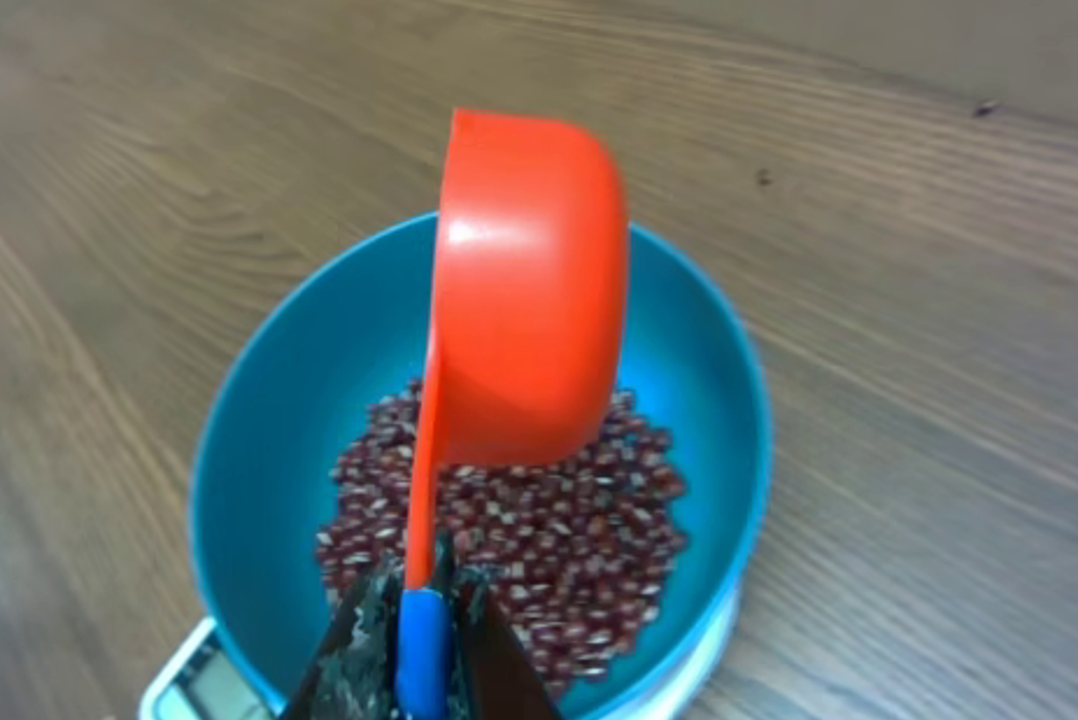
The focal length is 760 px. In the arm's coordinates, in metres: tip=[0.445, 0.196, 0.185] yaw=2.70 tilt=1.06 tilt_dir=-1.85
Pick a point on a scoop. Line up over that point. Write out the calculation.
Scoop: pixel (534, 236)
Spot straight below the gripper: below the picture
Offset right in the picture ≈ 0.017 m
Offset up in the picture ≈ 0.043 m
Picture right, in the arm's axes = (cos(yaw), sin(yaw)) = (cos(2.70), sin(2.70)) = (-0.904, 0.427)
Picture up, in the arm's axes = (-sin(yaw), cos(yaw)) = (-0.427, -0.904)
Move = offset right * picture right + offset up * picture up = 0.017 * (-0.904, 0.427) + 0.043 * (-0.427, -0.904) = (-0.034, -0.032) m
Target = tip + move = (0.445, 0.196) + (-0.034, -0.032) = (0.411, 0.164) m
Distance to move = sqrt((-0.034)^2 + (-0.032)^2) = 0.047 m
Lined up before moving (within 0.02 m)? 0.047 >= 0.02, so no
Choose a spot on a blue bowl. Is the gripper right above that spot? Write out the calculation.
Blue bowl: pixel (334, 353)
Spot straight below the gripper: below the picture
Offset right in the picture ≈ -0.076 m
Offset up in the picture ≈ 0.128 m
Picture right, in the arm's axes = (cos(yaw), sin(yaw)) = (cos(2.70), sin(2.70)) = (-0.904, 0.427)
Picture up, in the arm's axes = (-sin(yaw), cos(yaw)) = (-0.427, -0.904)
Move = offset right * picture right + offset up * picture up = -0.076 * (-0.904, 0.427) + 0.128 * (-0.427, -0.904) = (0.014, -0.148) m
Target = tip + move = (0.445, 0.196) + (0.014, -0.148) = (0.459, 0.048) m
Distance to move = sqrt(0.014^2 + (-0.148)^2) = 0.149 m
Lined up (within 0.02 m)? 0.149 >= 0.02, so no
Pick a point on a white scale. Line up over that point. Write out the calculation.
White scale: pixel (203, 714)
Spot straight below the gripper: below the picture
Offset right in the picture ≈ -0.145 m
Offset up in the picture ≈ 0.018 m
Picture right, in the arm's axes = (cos(yaw), sin(yaw)) = (cos(2.70), sin(2.70)) = (-0.904, 0.427)
Picture up, in the arm's axes = (-sin(yaw), cos(yaw)) = (-0.427, -0.904)
Move = offset right * picture right + offset up * picture up = -0.145 * (-0.904, 0.427) + 0.018 * (-0.427, -0.904) = (0.123, -0.078) m
Target = tip + move = (0.445, 0.196) + (0.123, -0.078) = (0.568, 0.118) m
Distance to move = sqrt(0.123^2 + (-0.078)^2) = 0.146 m
Lined up before moving (within 0.02 m)? 0.146 >= 0.02, so no
